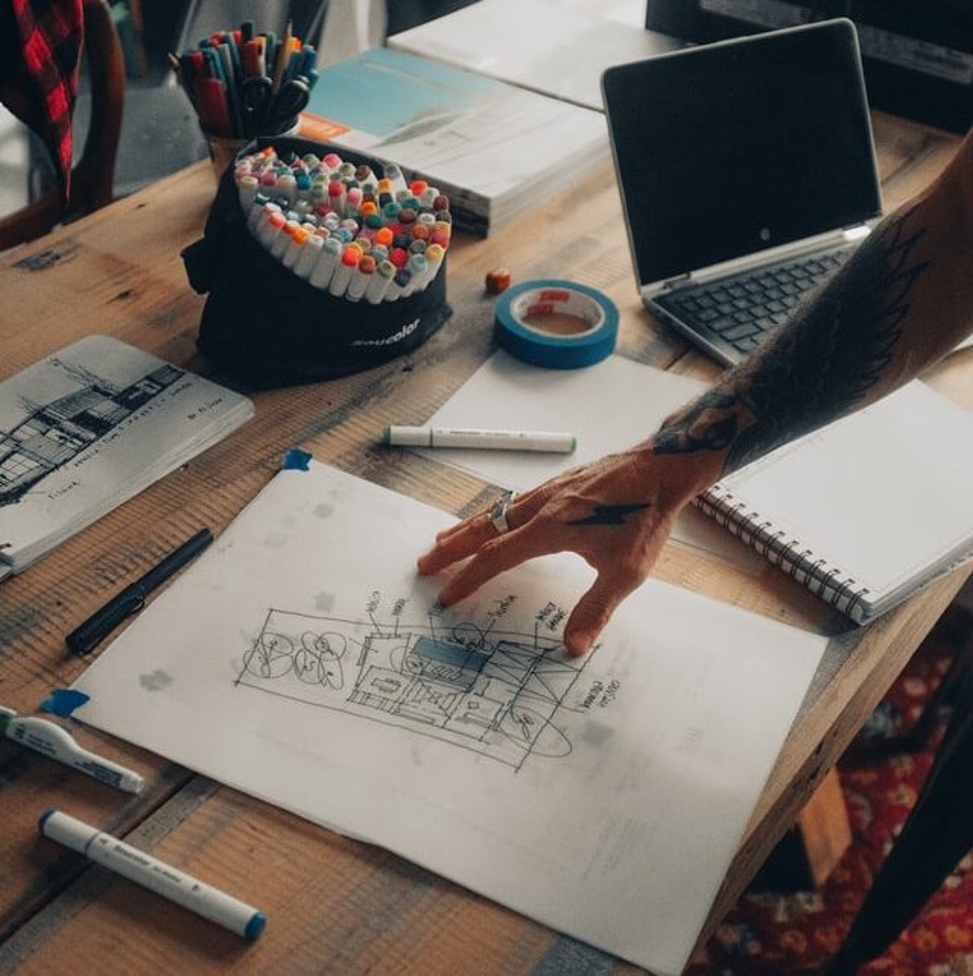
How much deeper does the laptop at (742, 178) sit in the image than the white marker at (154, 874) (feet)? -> 1.5 ft
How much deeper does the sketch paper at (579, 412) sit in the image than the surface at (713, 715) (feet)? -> 0.8 ft
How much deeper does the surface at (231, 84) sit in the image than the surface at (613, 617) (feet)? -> 0.9 ft
